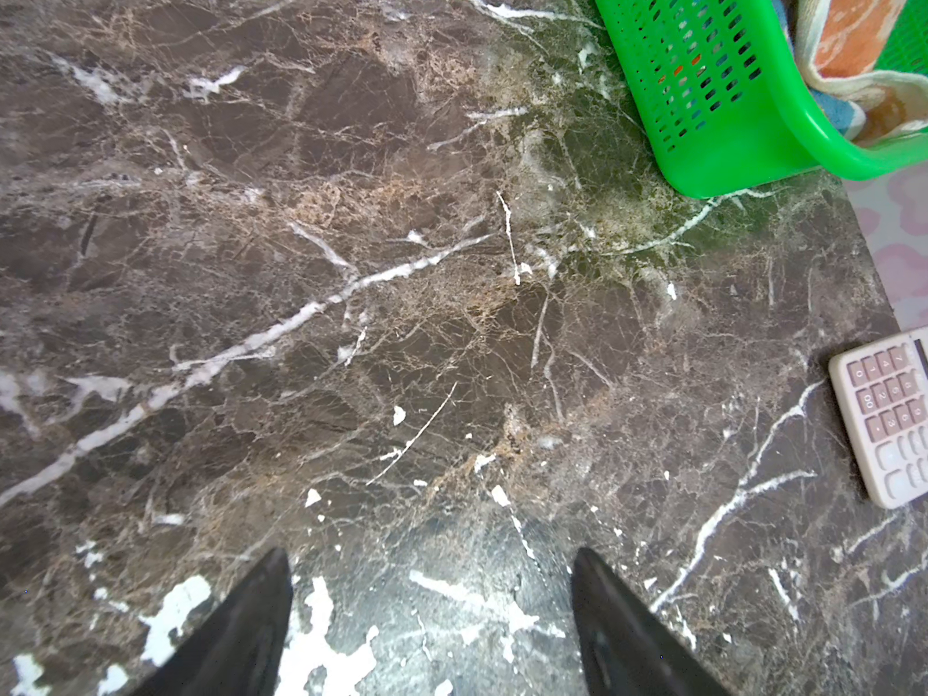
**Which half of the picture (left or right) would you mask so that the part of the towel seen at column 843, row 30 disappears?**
Right

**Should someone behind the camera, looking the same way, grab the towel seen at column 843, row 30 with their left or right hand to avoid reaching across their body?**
Right

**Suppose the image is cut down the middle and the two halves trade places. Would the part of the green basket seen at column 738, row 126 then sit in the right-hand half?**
No

